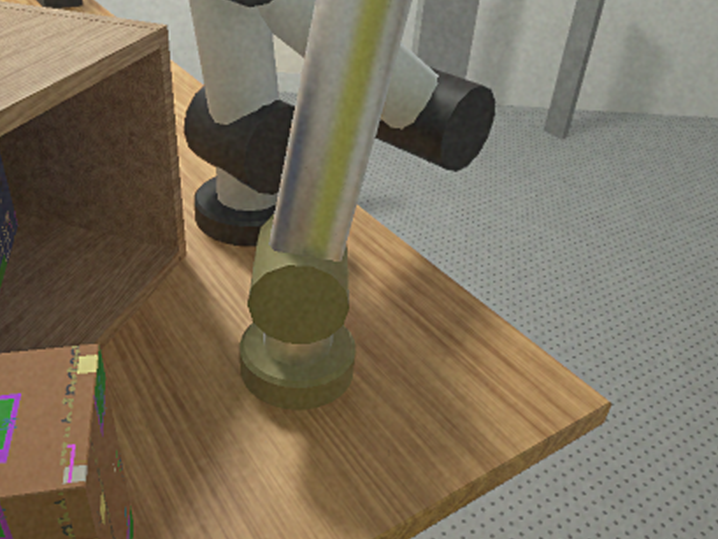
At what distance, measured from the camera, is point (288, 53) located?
2.159 metres

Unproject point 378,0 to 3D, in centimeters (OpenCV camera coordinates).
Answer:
(1.1, -16.4, 39.9)

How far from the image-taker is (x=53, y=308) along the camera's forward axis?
634 mm

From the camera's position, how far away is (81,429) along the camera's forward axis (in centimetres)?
32.5

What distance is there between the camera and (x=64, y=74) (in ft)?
1.579

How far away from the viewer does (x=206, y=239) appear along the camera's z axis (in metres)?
0.783

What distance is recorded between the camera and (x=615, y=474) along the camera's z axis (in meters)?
1.705

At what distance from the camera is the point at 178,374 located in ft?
1.968

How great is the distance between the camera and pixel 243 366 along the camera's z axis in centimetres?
58.3

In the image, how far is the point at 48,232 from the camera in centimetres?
74.0
